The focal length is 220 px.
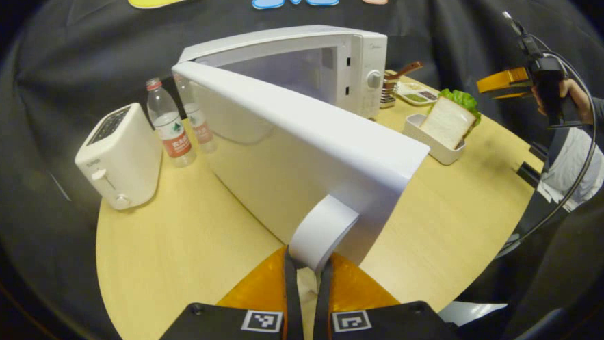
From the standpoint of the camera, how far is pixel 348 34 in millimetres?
375

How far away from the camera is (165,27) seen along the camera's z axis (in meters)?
0.418

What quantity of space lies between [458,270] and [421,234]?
4.03 inches

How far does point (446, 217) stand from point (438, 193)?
6.5cm

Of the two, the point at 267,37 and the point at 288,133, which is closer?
the point at 288,133

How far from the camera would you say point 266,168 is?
0.178 meters

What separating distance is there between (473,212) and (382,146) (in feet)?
1.281

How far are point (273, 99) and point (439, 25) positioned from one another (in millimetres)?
1242

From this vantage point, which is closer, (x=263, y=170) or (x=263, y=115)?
(x=263, y=115)

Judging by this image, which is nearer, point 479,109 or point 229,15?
point 229,15

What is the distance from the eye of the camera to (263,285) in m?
0.095

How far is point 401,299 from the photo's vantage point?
0.233 m

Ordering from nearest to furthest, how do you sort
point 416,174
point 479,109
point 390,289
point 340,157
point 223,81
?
point 340,157, point 223,81, point 390,289, point 416,174, point 479,109

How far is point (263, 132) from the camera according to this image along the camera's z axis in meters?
0.145

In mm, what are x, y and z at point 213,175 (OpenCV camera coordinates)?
(-192, 16, 449)

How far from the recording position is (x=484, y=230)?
0.290 meters

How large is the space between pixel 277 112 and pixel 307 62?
475 millimetres

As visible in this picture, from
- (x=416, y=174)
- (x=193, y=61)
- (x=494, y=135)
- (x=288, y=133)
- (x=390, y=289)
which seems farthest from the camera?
(x=494, y=135)

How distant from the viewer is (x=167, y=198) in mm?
397

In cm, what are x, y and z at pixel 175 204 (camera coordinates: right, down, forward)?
(-25.4, 8.4, 38.4)

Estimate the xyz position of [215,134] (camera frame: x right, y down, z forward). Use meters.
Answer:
(-0.105, -0.047, 0.245)

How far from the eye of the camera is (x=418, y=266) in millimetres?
270

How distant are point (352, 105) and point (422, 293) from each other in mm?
491
